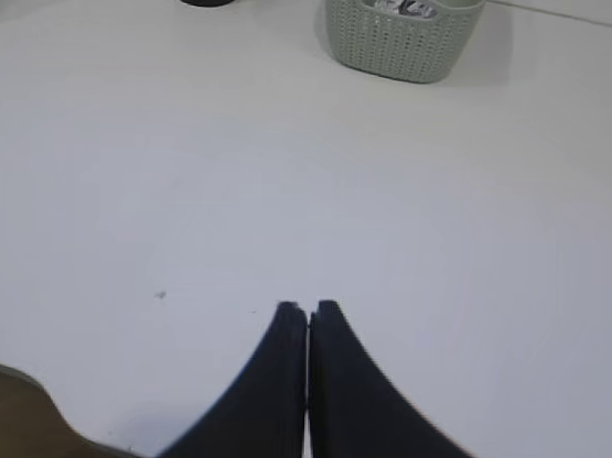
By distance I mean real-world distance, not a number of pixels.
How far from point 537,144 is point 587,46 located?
0.636 feet

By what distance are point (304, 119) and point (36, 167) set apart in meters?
0.228

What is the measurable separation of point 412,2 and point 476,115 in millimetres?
136

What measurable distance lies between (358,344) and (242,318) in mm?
280

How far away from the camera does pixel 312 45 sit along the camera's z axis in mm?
566

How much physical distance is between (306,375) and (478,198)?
38.2cm

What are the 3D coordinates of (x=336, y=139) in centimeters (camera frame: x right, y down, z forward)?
(2.8, -8.1, 48.1)

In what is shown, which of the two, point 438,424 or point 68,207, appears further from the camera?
point 68,207

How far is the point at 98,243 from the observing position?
1.297 ft

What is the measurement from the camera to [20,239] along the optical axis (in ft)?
1.290

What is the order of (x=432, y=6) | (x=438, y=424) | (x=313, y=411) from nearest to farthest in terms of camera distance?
(x=313, y=411) < (x=438, y=424) < (x=432, y=6)

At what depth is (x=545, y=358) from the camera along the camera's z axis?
36.6cm

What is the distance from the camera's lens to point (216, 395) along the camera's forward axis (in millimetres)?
335

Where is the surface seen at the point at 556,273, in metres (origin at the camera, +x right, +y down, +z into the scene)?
(0.188, 0.033, 0.409)

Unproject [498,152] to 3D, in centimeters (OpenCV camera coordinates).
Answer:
(17.4, -6.9, 48.7)

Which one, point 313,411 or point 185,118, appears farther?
point 185,118

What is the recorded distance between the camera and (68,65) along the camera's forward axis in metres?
0.515

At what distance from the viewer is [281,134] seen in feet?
1.575

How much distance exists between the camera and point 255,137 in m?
0.476

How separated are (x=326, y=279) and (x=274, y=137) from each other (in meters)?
0.152

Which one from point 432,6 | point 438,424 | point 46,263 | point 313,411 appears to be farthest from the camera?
point 432,6

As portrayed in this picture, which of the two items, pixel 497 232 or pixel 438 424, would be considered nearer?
pixel 438 424

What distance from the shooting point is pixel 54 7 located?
0.573 meters
